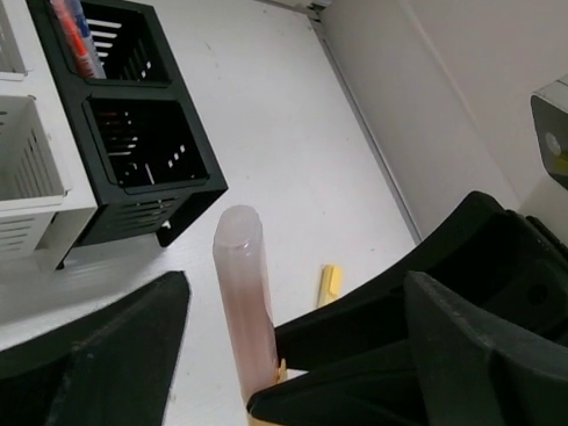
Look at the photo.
deeper of the black organizer near (159, 166) and the spot at pixel (357, 93)	spot at pixel (357, 93)
camera-to-spot at pixel (493, 189) distance (m)	0.711
range to the spot at pixel (388, 236) (m)	0.704
closer: the spot at pixel (475, 334) or the spot at pixel (211, 76)	spot at pixel (475, 334)
estimated 3D distance, the black organizer near (159, 166) to the spot at pixel (475, 334) (m)	0.382
the spot at pixel (321, 363) range from camera (m)	0.202
